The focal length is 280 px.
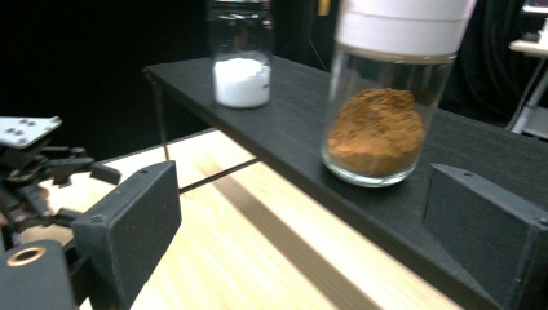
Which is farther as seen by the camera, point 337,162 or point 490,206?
point 337,162

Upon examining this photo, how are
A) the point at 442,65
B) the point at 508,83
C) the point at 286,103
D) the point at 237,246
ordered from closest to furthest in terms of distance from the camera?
the point at 442,65 < the point at 286,103 < the point at 237,246 < the point at 508,83

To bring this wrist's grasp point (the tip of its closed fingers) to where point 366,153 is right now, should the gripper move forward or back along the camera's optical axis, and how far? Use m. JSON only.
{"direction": "forward", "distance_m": 0.064}

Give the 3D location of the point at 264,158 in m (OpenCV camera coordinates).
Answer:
(-0.008, 0.003, 0.232)

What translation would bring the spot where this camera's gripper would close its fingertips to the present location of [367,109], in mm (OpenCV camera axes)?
(48, -34, 58)

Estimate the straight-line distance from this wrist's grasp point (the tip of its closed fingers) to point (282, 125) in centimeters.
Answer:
15.6

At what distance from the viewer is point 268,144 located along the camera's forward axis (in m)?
0.234

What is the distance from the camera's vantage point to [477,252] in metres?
0.075

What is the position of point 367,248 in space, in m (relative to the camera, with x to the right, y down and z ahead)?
(0.133, 0.133, 0.396)

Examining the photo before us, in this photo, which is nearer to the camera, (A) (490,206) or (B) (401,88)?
(A) (490,206)

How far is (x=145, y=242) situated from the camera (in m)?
0.073

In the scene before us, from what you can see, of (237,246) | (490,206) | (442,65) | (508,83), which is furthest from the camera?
(508,83)

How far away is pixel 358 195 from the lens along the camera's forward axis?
0.181 metres

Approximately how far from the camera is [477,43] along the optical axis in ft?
5.827

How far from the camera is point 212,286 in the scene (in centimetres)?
34.4

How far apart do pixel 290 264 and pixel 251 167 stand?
0.759ft

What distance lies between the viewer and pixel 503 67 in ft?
5.583

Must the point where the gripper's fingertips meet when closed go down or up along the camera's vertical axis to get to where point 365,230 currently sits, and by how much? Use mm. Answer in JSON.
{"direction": "down", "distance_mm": 39}

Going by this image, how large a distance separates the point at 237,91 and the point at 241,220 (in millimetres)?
227

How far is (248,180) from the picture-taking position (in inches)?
20.64

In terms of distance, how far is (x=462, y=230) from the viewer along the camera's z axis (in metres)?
0.080

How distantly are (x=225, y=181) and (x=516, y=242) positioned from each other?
18.78 inches

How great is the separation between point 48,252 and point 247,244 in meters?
0.359

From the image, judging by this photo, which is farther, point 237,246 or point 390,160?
point 237,246

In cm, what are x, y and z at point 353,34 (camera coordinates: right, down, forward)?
(4.6, -7.0, 16.2)

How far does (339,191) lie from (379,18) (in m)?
0.104

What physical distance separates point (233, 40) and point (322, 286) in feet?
0.984
